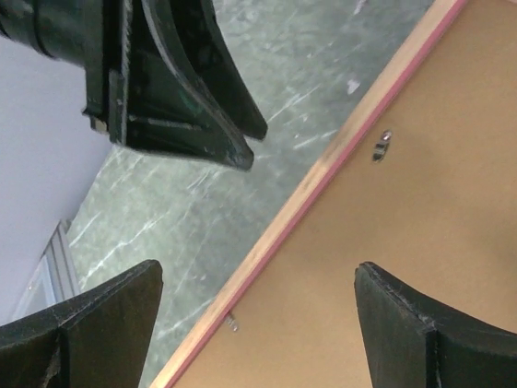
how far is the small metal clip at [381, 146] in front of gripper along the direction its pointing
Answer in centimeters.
13.4 centimeters
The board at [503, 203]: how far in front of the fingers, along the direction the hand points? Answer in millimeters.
67 millimeters
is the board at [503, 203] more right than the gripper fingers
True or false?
true
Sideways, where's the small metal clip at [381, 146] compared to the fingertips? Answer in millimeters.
right: 80 millimeters
